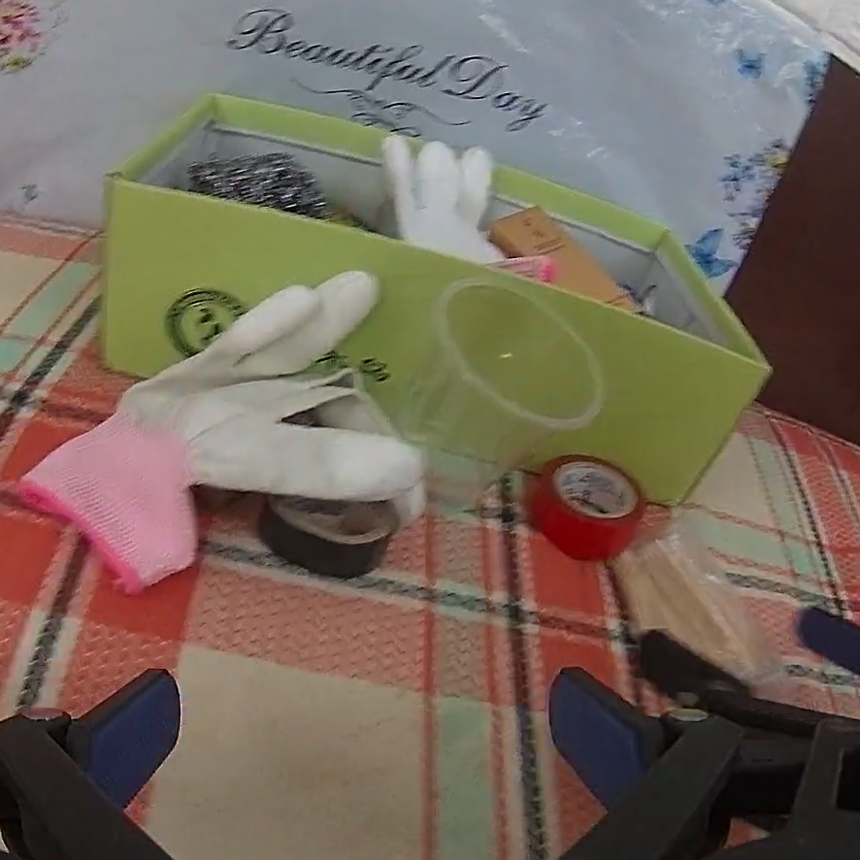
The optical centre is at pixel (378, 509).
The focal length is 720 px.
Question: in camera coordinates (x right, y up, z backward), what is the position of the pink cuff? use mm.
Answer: (-82, 7, -236)

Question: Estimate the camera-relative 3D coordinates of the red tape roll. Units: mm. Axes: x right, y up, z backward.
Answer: (90, -1, -283)

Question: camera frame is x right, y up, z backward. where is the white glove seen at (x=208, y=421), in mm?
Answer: (-52, 27, -238)

